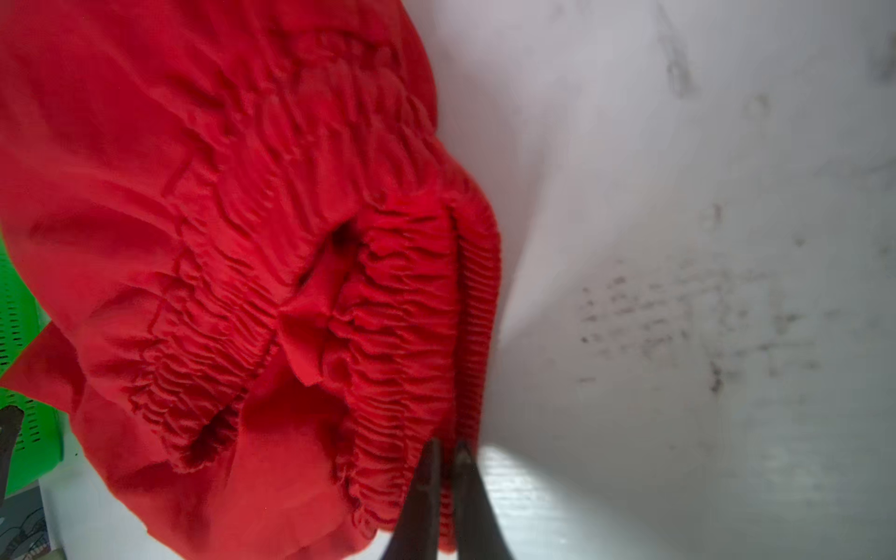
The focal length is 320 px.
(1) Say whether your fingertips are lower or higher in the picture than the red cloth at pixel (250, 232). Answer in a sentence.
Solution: The fingertips are lower in the picture.
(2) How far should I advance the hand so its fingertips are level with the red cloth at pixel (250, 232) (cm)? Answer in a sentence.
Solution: Along the gripper's pointing direction, the red cloth at pixel (250, 232) lies ahead of the fingertips by 2.2 cm.
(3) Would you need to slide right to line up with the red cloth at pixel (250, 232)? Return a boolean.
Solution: false
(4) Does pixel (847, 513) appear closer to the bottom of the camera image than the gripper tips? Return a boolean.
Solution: True.
